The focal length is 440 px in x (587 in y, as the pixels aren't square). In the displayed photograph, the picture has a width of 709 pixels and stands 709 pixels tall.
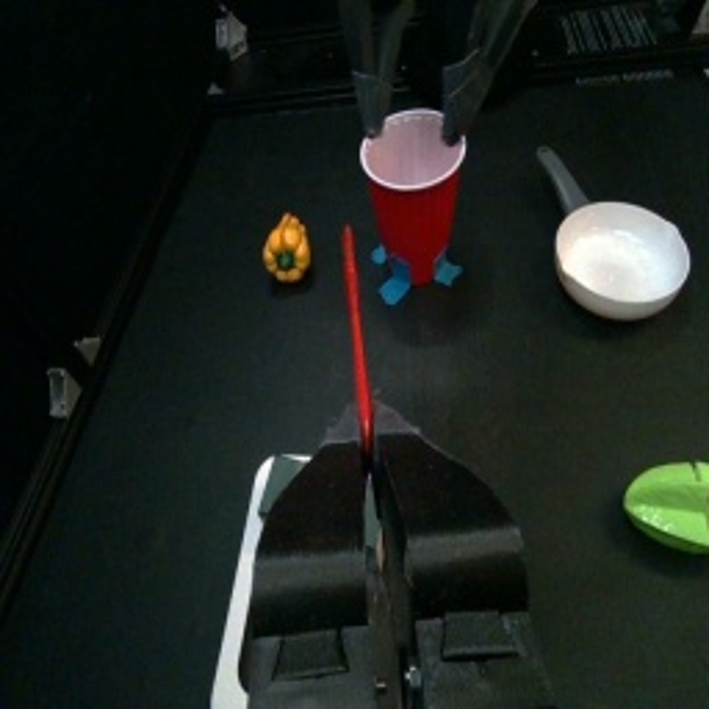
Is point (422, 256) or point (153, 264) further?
point (153, 264)

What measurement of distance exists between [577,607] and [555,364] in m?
0.177

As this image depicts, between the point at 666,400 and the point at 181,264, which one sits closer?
the point at 666,400

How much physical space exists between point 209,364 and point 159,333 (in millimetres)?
87

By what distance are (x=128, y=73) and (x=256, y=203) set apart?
220 mm

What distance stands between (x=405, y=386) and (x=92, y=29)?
0.518 m

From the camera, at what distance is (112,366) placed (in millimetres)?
524

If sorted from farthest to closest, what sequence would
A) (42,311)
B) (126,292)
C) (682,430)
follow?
(126,292), (42,311), (682,430)

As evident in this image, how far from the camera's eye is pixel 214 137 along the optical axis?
736 millimetres

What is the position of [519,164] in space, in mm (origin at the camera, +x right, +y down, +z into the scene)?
(222, -197, 588)

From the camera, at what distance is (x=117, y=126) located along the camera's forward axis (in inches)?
22.97

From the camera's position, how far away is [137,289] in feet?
1.894

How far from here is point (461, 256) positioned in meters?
0.525

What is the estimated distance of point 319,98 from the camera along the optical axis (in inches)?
28.89

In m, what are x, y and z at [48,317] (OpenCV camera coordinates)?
(-0.338, -0.033, 0.473)

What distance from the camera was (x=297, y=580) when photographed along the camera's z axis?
71 millimetres

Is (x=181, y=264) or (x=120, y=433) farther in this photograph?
(x=181, y=264)

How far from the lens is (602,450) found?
1.276ft

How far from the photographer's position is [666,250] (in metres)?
0.452

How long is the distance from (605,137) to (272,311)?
1.588 ft

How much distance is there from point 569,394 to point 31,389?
0.549m

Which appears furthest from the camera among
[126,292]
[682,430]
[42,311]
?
[126,292]

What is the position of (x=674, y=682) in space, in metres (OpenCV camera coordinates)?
(0.225, 0.172, 0.304)
